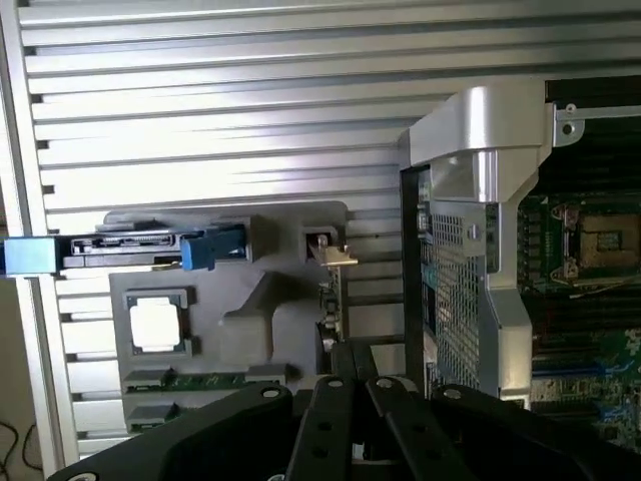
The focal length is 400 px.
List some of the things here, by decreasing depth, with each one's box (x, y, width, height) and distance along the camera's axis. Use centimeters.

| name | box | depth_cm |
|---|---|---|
| green motherboard | [519, 192, 122, 260] | 34.4 |
| blue plastic block | [4, 236, 54, 40] | 19.8 |
| blue plastic block | [180, 226, 65, 45] | 19.8 |

